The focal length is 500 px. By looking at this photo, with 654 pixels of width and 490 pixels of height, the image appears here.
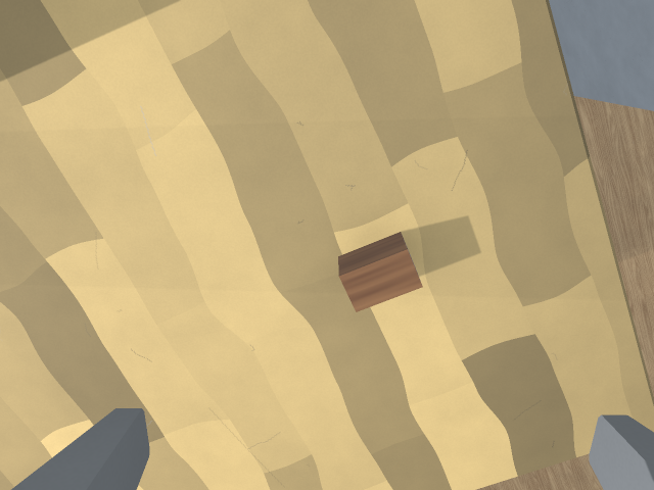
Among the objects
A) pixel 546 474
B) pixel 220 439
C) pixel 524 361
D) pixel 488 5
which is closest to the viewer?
pixel 488 5

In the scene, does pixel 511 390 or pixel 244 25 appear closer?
pixel 244 25

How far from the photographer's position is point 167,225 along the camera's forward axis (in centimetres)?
23.9

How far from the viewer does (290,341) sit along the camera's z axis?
0.262 m

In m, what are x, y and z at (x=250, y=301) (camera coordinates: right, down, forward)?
(-0.039, 0.029, 0.254)

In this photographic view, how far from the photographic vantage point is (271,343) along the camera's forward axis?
26.3 centimetres

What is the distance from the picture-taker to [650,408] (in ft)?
0.906

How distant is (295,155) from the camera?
0.741 feet

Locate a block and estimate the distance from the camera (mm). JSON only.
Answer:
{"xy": [378, 272], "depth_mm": 222}

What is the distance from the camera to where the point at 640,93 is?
745 mm

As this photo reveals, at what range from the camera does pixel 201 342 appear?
0.862ft

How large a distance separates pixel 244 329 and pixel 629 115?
1.115 metres

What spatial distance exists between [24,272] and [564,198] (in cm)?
26.5

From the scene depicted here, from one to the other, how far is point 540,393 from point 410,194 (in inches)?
5.40

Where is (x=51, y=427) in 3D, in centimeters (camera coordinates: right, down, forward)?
(-15.7, 10.4, 28.4)

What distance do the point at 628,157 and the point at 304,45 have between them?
1.128m

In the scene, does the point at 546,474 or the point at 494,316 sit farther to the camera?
the point at 546,474

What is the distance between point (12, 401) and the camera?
278 millimetres
